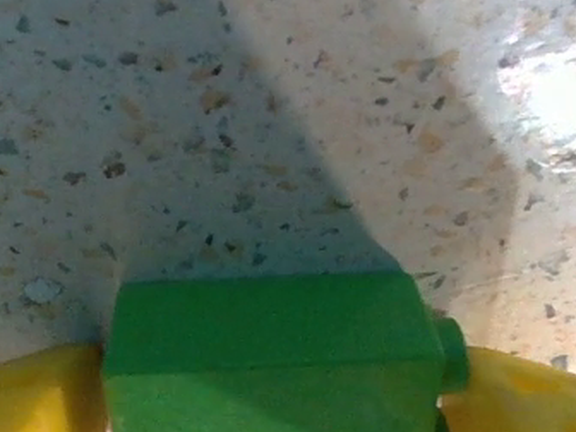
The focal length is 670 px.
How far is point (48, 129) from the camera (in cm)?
7.6
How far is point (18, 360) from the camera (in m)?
0.082
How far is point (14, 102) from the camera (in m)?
0.074
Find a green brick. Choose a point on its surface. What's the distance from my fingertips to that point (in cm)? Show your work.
Where the fingertips would meet: pixel (272, 381), depth ≈ 9.3 cm
Green brick: pixel (264, 412), depth ≈ 7.8 cm
Forward = object depth - fingertip depth = 7.8 - 9.3 = -1.5 cm
Right of the fingertips ≈ -0.1 cm
Down from the fingertips ≈ -0.2 cm
Straight-line distance = √(forward² + right² + down²) = √((-1.5)² + (-0.1)² + (-0.2)²) = 1.5 cm
